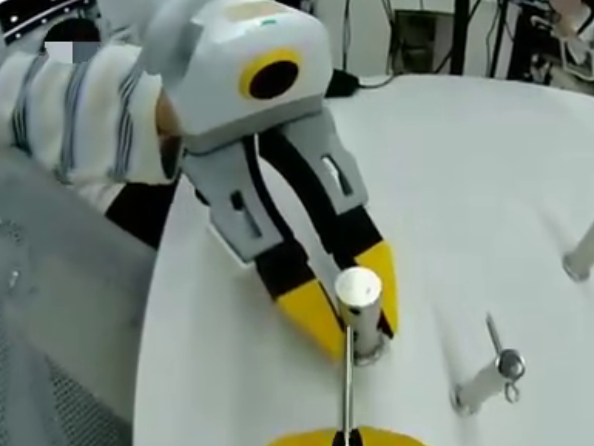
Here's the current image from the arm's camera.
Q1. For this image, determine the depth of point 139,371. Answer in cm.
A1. 18.5 cm.

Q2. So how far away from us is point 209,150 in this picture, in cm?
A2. 15.6 cm.

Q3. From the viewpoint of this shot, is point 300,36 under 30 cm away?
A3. Yes.

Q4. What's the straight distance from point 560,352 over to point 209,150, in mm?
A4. 235 mm.

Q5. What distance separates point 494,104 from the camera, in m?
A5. 0.355 m.

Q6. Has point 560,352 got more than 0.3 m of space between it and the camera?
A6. No.

